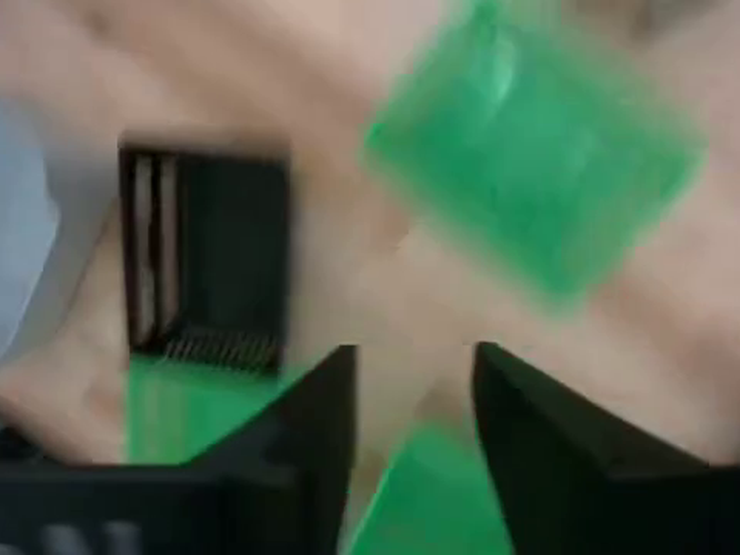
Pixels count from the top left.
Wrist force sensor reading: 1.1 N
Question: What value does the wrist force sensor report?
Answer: The wrist force sensor reports 1.1 N.

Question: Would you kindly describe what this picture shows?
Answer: A blurry view from above shows dark gripper fingers over a light wooden surface holding green objects, a black container and a pale rounded object at the left edge.

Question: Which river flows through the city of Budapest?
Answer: The Danube flows through Budapest.

Question: From this vantage point, how far off is the green basket at pixel (534, 162)? (Unit: cm)
Answer: 32.5 cm.

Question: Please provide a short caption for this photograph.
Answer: Gripper above green and black containers

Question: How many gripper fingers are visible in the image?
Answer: Two gripper fingers are visible.

